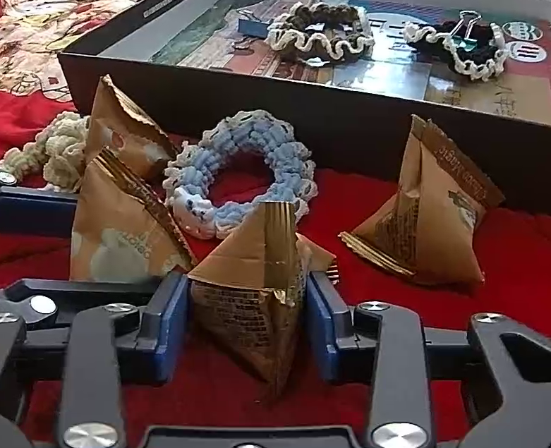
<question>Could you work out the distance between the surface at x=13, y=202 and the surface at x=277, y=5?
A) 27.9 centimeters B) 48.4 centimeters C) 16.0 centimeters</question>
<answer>A</answer>
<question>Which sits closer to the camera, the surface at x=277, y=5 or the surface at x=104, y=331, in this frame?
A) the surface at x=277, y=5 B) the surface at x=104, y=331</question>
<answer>B</answer>
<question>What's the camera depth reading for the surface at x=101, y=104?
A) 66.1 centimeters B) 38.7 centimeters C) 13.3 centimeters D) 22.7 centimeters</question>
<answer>D</answer>
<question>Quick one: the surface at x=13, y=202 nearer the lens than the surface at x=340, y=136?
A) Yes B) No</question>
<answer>A</answer>
